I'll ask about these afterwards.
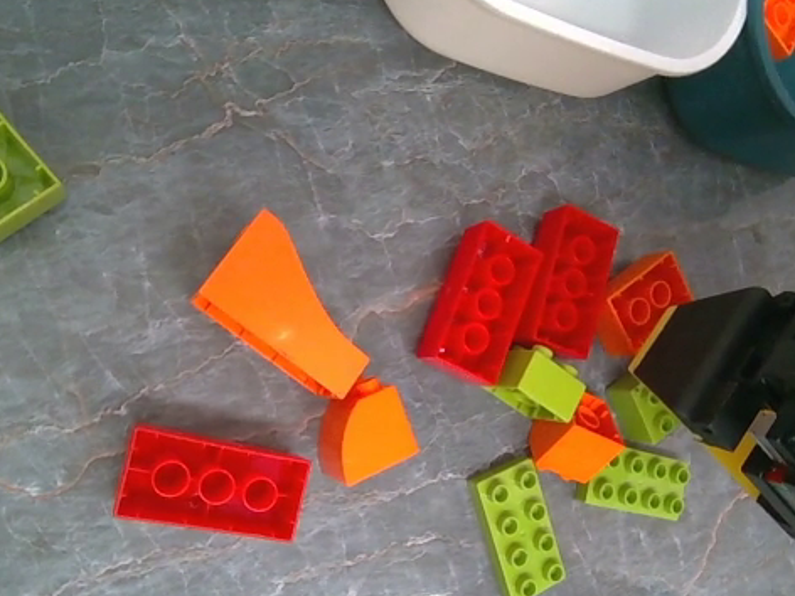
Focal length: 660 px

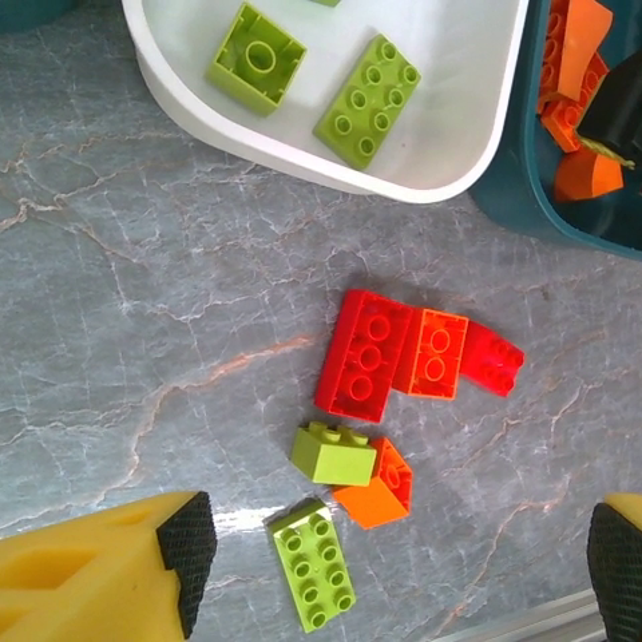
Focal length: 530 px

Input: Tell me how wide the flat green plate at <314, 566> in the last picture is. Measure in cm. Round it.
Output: 3 cm
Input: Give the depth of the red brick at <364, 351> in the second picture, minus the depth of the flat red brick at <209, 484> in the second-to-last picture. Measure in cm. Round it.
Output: 4 cm
